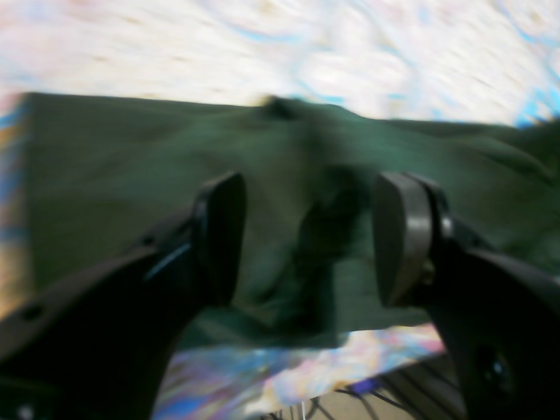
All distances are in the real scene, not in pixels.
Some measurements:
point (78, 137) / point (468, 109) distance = 0.271 meters
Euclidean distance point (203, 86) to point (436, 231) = 0.167 meters
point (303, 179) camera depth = 0.181 meters
